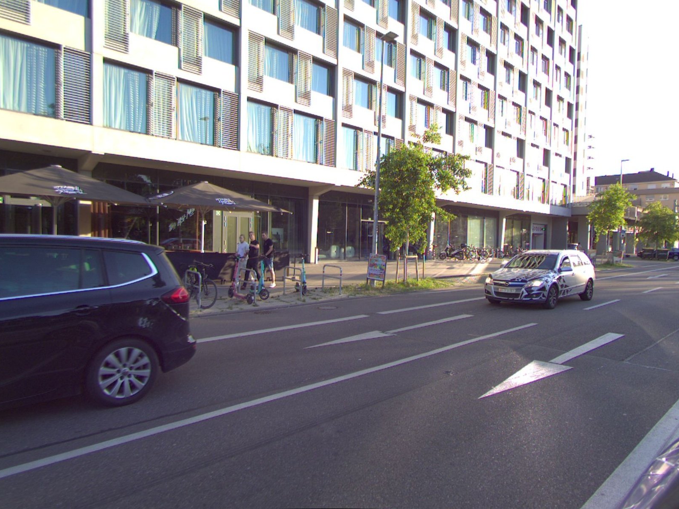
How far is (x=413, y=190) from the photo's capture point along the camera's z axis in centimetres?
1486

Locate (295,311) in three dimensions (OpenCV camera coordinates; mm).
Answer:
(-1051, 1324, 10062)

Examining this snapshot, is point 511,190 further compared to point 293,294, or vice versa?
point 511,190

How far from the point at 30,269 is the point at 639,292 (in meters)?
16.5

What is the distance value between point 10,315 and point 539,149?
43.5m

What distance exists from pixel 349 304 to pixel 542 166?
3594cm

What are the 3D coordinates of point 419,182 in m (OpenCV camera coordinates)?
(2.72, -2.38, 14.38)

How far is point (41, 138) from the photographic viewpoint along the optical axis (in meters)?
13.4

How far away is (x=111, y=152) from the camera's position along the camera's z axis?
14.9m

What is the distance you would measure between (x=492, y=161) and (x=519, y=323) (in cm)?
2777

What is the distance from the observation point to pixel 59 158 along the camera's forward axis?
15.7 meters

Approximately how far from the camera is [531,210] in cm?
4098

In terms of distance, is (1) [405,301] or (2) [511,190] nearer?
(1) [405,301]

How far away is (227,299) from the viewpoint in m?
11.5

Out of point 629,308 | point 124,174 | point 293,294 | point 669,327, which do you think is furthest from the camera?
point 124,174

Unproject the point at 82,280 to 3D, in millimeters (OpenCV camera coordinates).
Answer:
(-2452, 237, 3979)

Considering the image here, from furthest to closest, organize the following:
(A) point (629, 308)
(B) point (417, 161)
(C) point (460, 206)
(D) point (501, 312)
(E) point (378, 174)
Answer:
1. (C) point (460, 206)
2. (B) point (417, 161)
3. (E) point (378, 174)
4. (A) point (629, 308)
5. (D) point (501, 312)

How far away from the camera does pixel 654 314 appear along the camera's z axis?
9507 millimetres

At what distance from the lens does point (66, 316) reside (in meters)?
3.70

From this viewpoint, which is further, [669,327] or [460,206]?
[460,206]

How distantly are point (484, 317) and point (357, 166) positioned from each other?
16063mm

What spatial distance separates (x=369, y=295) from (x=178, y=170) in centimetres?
1103

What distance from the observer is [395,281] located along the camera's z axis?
16.0 m
